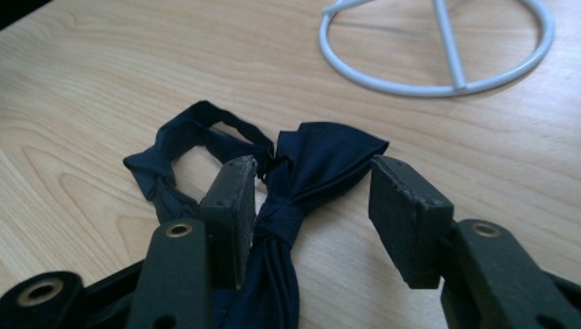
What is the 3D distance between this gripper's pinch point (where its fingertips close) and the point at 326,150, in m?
0.020

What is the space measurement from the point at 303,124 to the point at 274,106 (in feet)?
0.104

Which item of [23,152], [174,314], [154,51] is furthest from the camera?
[154,51]

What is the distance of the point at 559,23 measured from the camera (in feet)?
0.571

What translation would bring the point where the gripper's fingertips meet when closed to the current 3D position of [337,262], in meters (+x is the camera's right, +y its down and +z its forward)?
(0.010, 0.032, 0.006)

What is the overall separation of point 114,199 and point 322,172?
114 mm

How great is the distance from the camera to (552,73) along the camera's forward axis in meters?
0.153

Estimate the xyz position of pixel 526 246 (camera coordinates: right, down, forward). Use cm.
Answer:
(8.8, 3.0, 10.9)

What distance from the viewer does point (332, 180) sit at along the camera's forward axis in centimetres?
11.5

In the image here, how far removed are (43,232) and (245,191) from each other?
0.137 metres

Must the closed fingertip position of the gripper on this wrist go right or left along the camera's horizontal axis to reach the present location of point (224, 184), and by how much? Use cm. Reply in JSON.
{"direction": "left", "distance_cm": 2.7}

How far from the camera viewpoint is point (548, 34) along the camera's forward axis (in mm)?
164

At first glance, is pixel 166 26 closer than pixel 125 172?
No

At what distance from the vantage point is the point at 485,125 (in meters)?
0.143

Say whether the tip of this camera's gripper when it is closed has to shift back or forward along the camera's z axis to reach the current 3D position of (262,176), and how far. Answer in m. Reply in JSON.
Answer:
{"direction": "forward", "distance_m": 0.021}

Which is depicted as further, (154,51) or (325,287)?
(154,51)

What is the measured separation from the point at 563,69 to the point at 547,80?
12 mm

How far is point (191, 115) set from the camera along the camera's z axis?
163 mm

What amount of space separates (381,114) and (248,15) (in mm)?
153

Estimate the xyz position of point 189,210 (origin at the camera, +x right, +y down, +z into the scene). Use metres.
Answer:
(-0.037, 0.017, 0.111)

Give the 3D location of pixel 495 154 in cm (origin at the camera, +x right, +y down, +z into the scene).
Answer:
(9.2, -0.5, 13.3)

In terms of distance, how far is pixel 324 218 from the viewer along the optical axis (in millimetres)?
124

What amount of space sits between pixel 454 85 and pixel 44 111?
0.893 feet

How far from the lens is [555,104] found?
0.142 m

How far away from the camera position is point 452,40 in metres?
0.157

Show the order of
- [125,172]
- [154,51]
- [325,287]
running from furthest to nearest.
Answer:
[154,51] → [125,172] → [325,287]

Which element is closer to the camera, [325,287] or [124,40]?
[325,287]
